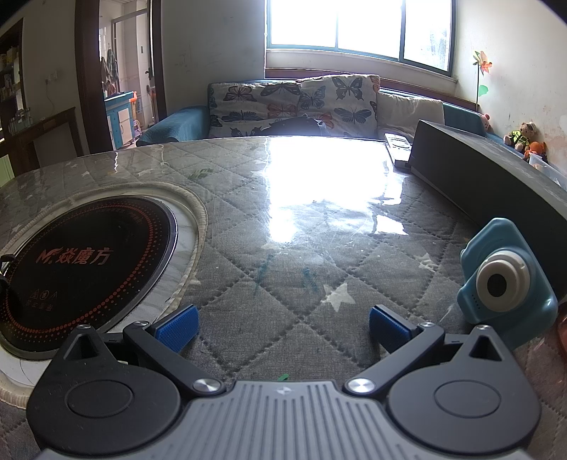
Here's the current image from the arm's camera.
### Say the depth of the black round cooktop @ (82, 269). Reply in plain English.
Measured from the camera, the black round cooktop @ (82, 269) is 0.201 meters away.

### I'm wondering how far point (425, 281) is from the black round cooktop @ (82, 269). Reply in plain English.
Between the black round cooktop @ (82, 269) and point (425, 281), the distance is 0.309 meters.

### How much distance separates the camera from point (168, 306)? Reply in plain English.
Along the camera's viewing axis, point (168, 306) is 0.174 meters out.

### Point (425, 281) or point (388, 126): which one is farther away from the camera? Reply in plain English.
Checking point (425, 281) against point (388, 126), the farther from the camera turns out to be point (388, 126).

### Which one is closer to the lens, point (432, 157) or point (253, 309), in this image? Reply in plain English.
Out of point (432, 157) and point (253, 309), closest to the camera is point (253, 309).

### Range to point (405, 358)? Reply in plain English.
Point (405, 358) appears at a camera distance of 0.069 meters.

